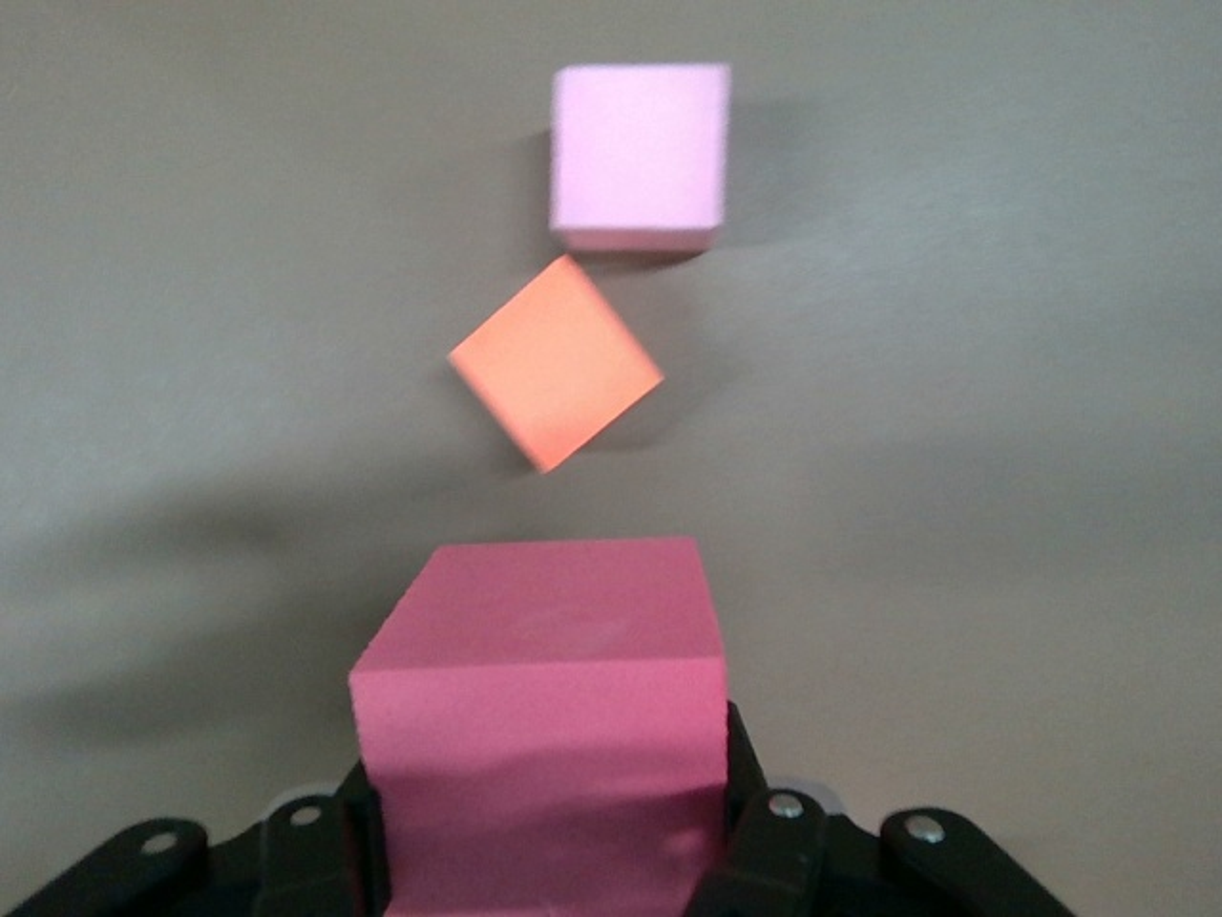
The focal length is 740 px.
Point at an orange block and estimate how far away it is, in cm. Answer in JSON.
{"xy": [554, 363], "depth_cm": 28.8}
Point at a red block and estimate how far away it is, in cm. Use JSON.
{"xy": [543, 736], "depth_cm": 11.4}
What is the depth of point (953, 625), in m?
0.352
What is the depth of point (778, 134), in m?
0.328
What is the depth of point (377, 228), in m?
0.345
